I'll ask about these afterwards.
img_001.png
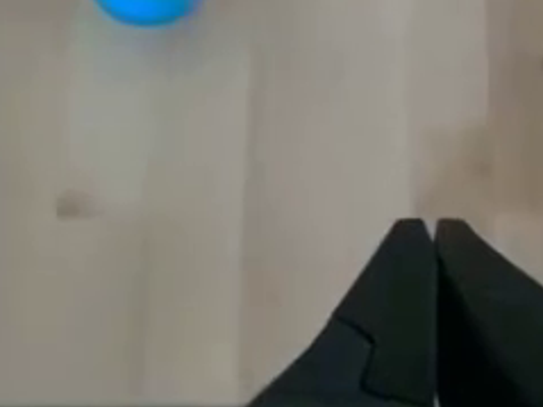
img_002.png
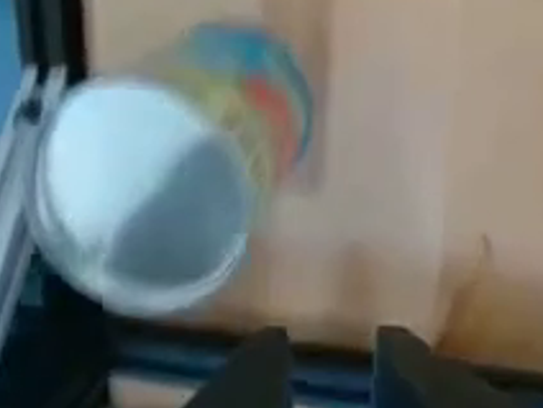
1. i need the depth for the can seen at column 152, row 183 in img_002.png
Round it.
It's 23 centimetres away.
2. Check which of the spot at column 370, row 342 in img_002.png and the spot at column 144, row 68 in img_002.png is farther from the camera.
The more distant is the spot at column 370, row 342 in img_002.png.
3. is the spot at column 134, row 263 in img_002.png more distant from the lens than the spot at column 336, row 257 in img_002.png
No.
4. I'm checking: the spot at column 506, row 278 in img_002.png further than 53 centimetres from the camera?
No.
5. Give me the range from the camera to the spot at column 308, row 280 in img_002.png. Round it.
Its depth is about 34 centimetres.
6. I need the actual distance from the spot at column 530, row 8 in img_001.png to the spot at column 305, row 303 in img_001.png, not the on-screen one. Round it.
They're about 22 centimetres apart.
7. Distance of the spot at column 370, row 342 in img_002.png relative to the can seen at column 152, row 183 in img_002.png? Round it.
approx 15 centimetres
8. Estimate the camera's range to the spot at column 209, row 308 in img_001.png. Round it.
Close to 40 centimetres.
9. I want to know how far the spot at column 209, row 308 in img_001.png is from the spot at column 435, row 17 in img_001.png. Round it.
The distance is about 21 centimetres.
